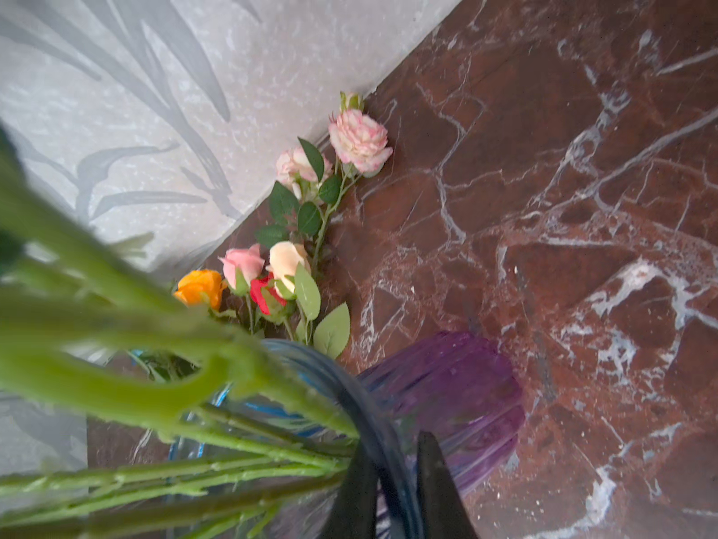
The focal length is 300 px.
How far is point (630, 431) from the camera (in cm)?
22.0
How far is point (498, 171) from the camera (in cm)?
29.5
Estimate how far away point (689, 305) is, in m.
0.215
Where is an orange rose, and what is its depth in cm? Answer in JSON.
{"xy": [199, 287], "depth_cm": 43.3}
